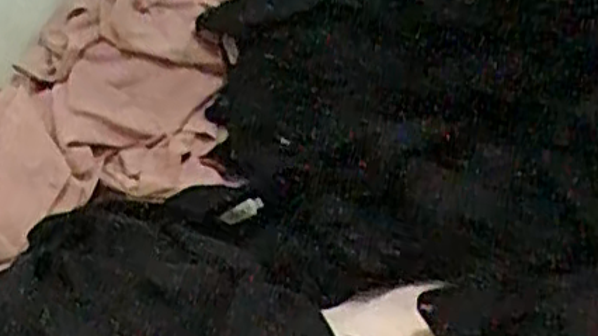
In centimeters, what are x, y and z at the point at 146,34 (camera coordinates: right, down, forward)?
(-26.5, -23.2, 144.0)

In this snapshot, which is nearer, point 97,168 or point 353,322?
point 353,322

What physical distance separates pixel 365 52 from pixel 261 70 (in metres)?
0.222

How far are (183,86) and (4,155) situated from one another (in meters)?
0.305

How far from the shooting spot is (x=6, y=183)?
3.866 ft

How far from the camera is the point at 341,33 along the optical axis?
1.656m

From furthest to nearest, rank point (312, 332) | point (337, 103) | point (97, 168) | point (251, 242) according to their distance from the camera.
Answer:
point (337, 103) > point (97, 168) > point (251, 242) > point (312, 332)

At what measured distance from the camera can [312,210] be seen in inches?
72.54

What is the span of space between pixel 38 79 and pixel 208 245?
643mm

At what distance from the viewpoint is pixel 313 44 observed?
1.642 m

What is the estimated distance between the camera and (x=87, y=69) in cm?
131.3

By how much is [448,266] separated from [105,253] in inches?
29.47

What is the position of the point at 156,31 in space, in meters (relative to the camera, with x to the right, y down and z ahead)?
(-0.247, -0.237, 1.438)

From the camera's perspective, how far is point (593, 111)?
751 mm

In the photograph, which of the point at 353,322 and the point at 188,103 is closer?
the point at 353,322

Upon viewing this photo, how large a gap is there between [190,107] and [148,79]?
82mm

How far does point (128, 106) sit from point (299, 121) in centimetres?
50.0

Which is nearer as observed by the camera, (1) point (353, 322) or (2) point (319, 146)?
(1) point (353, 322)

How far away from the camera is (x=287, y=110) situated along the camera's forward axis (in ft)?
5.815

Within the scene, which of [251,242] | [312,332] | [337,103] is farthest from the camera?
[337,103]

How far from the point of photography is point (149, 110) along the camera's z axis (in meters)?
1.336

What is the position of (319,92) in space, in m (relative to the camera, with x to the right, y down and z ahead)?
(0.042, -0.157, 1.732)

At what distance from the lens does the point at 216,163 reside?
1330mm
